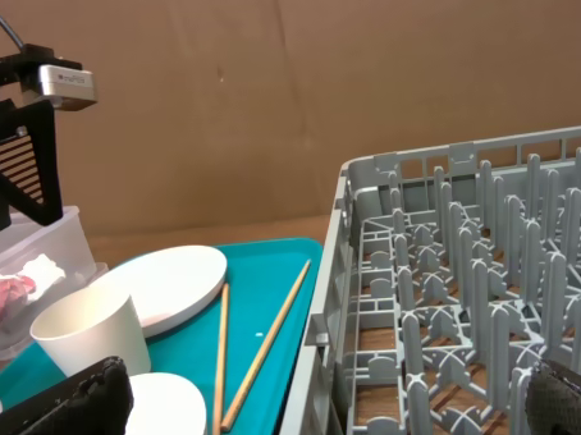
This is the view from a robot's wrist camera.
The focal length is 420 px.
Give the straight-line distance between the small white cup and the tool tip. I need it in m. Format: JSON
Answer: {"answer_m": 0.287}
